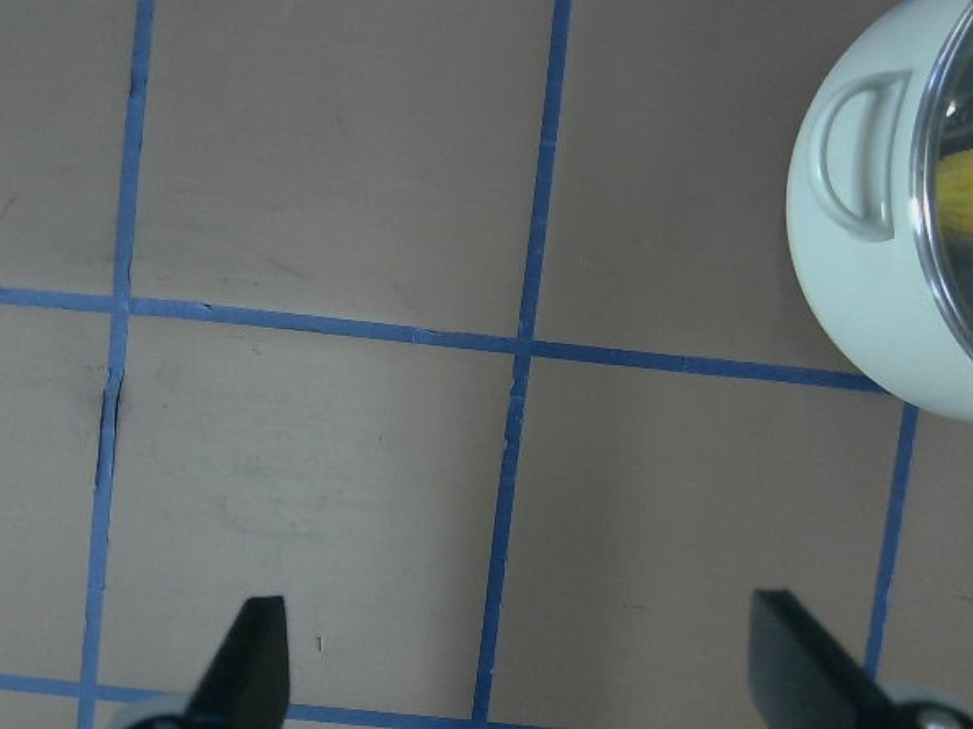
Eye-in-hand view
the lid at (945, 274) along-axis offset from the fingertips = 163 millimeters
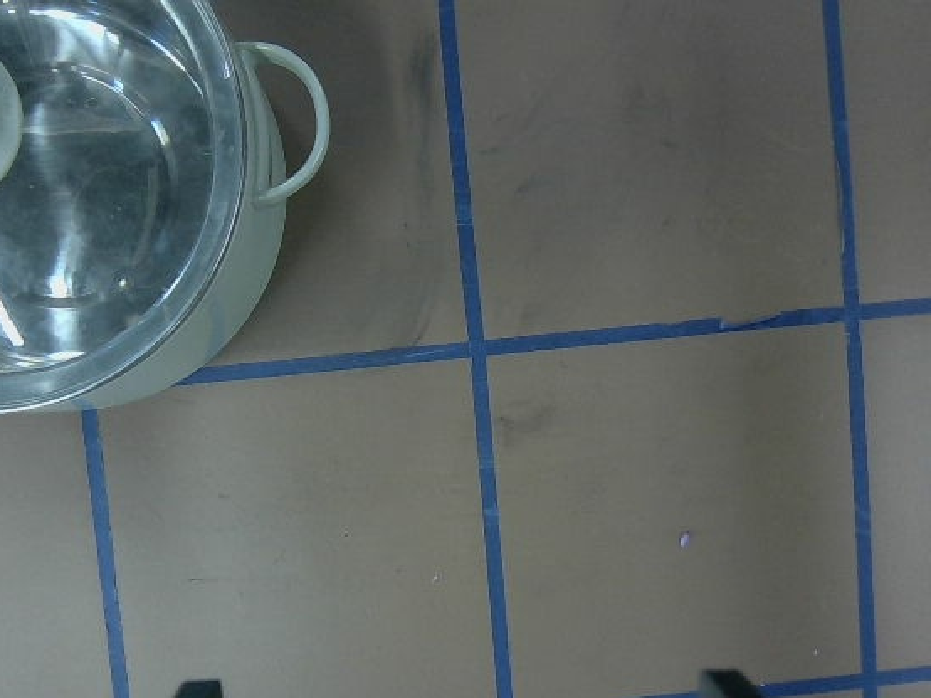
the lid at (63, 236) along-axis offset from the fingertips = 255 millimeters
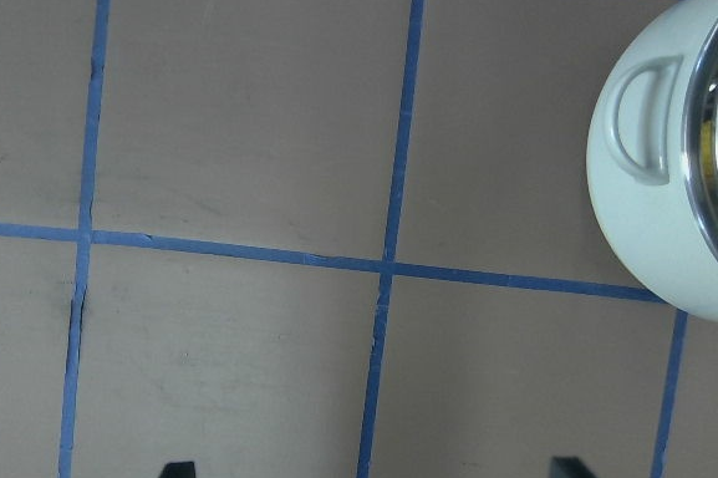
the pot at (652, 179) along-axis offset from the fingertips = 182 millimeters
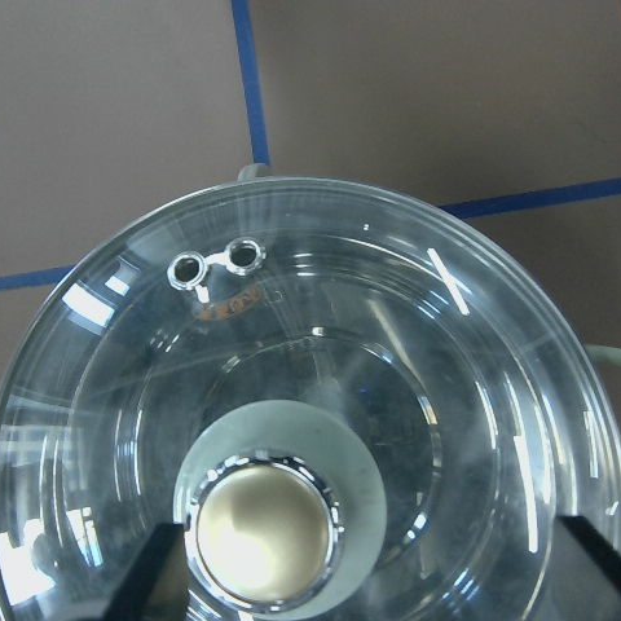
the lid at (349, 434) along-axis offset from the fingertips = 37 millimeters
